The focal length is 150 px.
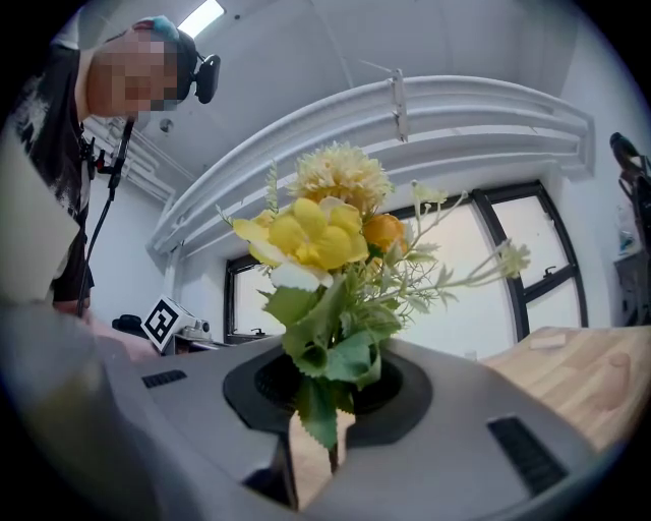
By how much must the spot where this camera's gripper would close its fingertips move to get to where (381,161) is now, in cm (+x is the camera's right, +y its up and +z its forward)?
(36.7, 70.7, 78.8)

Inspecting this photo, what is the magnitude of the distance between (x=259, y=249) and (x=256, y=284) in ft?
4.955

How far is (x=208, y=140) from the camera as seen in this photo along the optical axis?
1281mm

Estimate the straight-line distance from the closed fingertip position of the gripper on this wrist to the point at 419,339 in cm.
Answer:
109.3

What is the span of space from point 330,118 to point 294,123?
0.583 ft

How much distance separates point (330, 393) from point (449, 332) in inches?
45.50

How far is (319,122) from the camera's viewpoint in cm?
61.8

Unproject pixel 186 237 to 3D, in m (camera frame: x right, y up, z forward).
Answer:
(-1.509, 0.230, 1.290)

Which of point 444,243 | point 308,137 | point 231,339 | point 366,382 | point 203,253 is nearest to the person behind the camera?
point 366,382

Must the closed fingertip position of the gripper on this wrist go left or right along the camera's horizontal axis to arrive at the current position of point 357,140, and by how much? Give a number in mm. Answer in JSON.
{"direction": "right", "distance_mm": 173}

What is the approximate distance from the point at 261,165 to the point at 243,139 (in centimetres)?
116.8

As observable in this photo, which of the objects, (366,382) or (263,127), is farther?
(263,127)

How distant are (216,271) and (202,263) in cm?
20.4

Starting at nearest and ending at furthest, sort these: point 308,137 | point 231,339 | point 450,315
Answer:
point 308,137 → point 450,315 → point 231,339

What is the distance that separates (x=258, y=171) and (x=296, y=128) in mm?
366

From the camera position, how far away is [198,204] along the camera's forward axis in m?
1.047

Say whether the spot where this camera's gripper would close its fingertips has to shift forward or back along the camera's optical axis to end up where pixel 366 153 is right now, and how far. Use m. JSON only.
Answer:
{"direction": "forward", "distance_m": 0.732}

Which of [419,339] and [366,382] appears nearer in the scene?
[366,382]

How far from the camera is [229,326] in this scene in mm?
1317

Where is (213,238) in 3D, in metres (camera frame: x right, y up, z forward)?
(-1.244, 0.222, 1.431)

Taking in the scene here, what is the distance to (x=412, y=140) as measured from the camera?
2.430 feet

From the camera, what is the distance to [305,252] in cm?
7.6

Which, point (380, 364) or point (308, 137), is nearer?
point (380, 364)

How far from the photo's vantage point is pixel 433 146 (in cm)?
75.7

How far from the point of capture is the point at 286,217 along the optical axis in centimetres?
7.7

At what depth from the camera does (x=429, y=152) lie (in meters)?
0.802

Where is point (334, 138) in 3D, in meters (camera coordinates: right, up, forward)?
(0.034, 0.660, 0.716)
